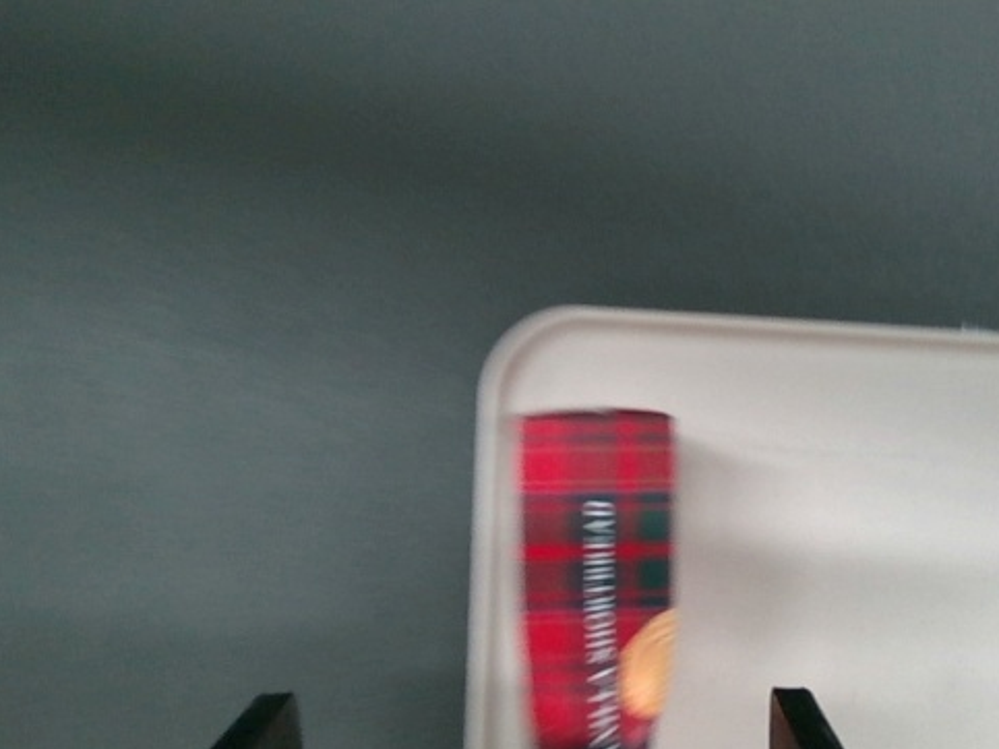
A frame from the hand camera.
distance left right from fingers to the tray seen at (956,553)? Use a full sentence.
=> Compared with the fingertips, the tray seen at (956,553) sits off to the side by 15.5 cm right.
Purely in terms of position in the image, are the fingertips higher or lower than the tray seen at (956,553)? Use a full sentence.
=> In the image, the fingertips appear lower than the tray seen at (956,553).
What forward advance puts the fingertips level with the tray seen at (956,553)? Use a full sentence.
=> Projected onto the approach axis, the distance from the fingertips to the tray seen at (956,553) comes to 14.5 cm.
